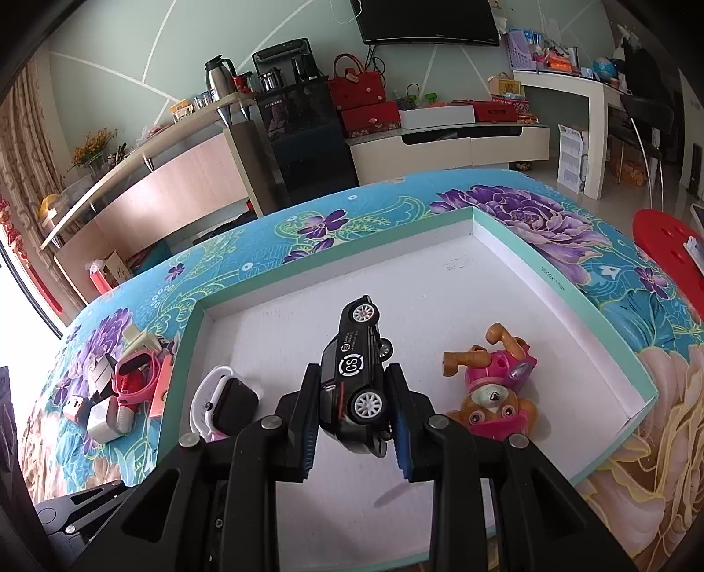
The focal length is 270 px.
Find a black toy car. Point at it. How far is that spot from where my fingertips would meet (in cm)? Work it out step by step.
Where the fingertips would meet: pixel (352, 376), depth: about 12.9 cm
Black toy car: pixel (353, 402), depth: about 9.0 cm
Ahead = object depth - fingertip depth = 9.0 - 12.9 = -3.9 cm
Right of the fingertips: about 0.0 cm
Down from the fingertips: about -0.1 cm
Distance = sqrt(ahead^2 + right^2 + down^2) = sqrt((-3.9)^2 + 0.0^2 + (-0.1)^2) = 3.9 cm
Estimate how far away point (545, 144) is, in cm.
116.7
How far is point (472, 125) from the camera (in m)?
1.099
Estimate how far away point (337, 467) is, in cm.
12.9
